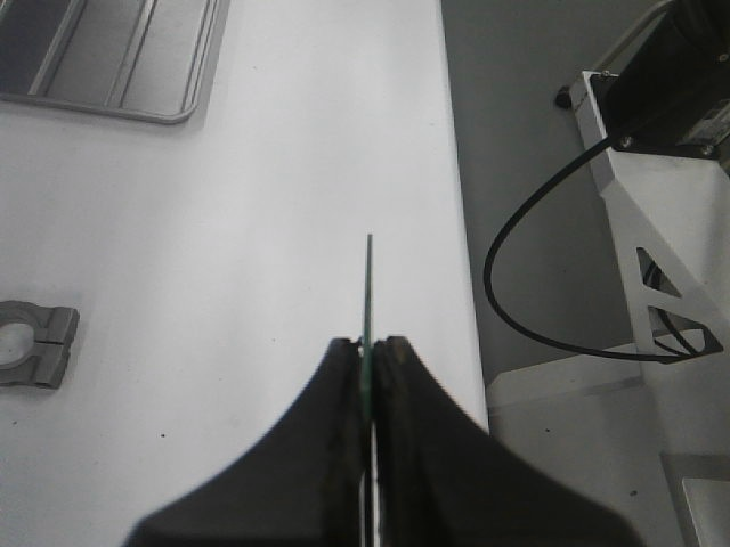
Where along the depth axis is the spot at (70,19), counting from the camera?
0.374 meters.

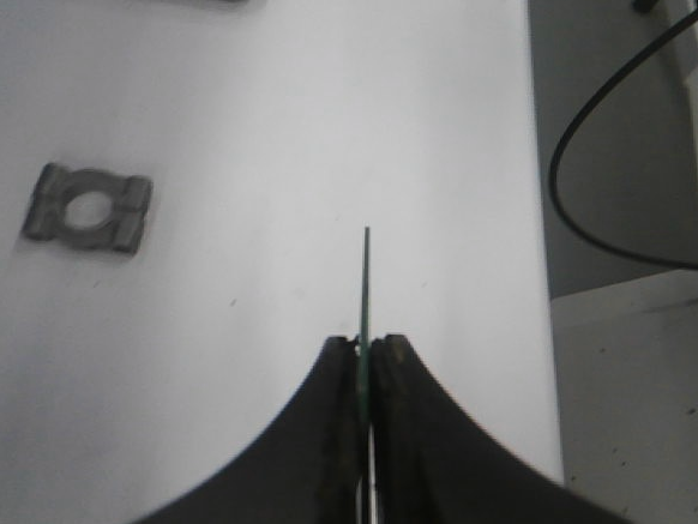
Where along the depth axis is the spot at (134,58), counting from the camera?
0.328 meters.

